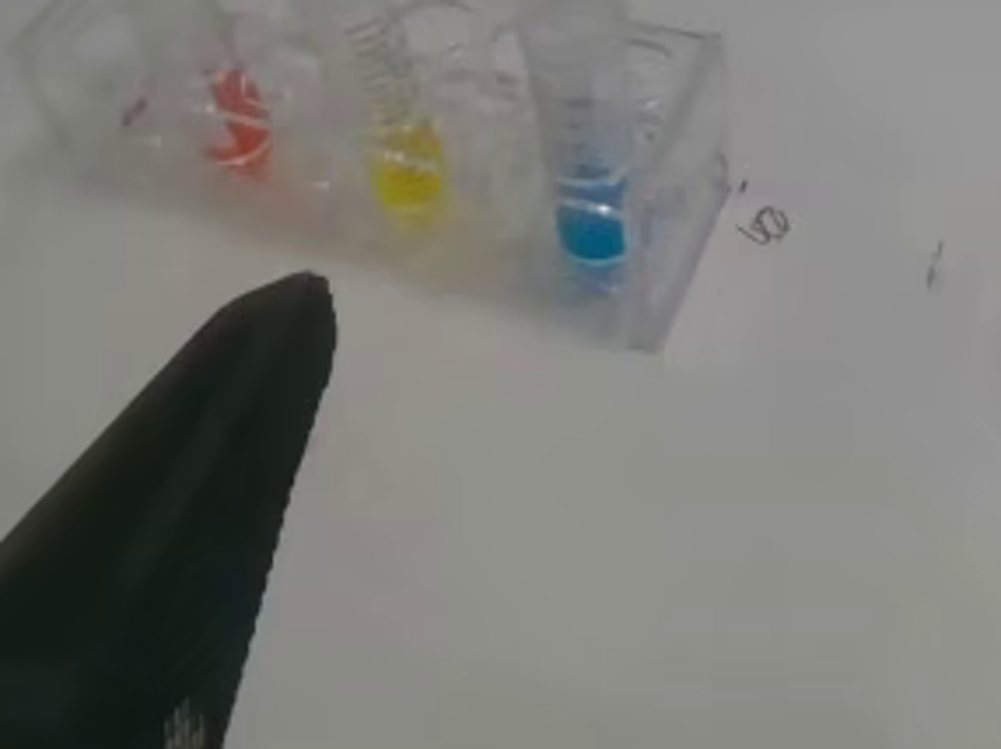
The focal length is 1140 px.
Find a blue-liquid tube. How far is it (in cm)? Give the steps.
Location: (575, 26)
Edge pixels: (540, 137), (630, 132)
Span in the image = sqrt((630 - 540)^2 + (137 - 132)^2) = 90 px
Actual span ≈ 2.7 cm
Depth = focal length * actual span / span in the image = 1140 * 2.7 / 90 = 34.2 cm
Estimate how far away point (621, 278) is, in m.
0.389
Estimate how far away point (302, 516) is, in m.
0.367
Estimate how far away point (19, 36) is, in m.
0.507
